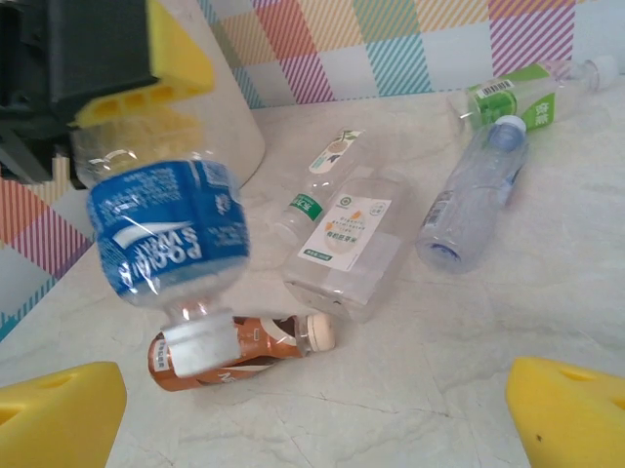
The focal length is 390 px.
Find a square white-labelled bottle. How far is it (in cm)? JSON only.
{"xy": [356, 239], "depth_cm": 35.0}
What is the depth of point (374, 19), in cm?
53.5
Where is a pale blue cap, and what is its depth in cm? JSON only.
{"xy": [507, 133], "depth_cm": 38.0}
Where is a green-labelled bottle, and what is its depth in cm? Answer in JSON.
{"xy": [518, 93], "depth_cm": 39.1}
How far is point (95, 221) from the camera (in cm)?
16.4
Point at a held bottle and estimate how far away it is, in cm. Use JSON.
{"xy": [167, 239], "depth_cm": 15.4}
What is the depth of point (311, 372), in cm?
33.7
